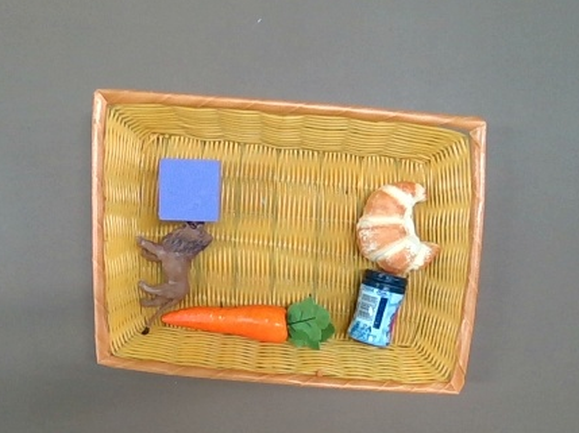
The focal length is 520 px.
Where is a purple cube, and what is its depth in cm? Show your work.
Location: (188, 181)
Endpoints: (158, 189), (219, 191)
Size in pixels = √((219 - 158)² + (191 - 189)²) = 61 px
Real size ≈ 6.0 cm
Distance from the camera = focal length × real size / size in pixels = 520 × 6.0 / 61 = 51.1 cm
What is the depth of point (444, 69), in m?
0.558
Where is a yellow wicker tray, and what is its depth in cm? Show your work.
Location: (305, 165)
Endpoints: (93, 229), (480, 257)
Size in pixels = √((480 - 93)² + (257 - 229)²) = 388 px
Real size ≈ 39.1 cm
Distance from the camera = focal length × real size / size in pixels = 520 × 39.1 / 388 = 52.4 cm
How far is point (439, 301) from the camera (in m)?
0.572
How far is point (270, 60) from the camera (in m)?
0.558
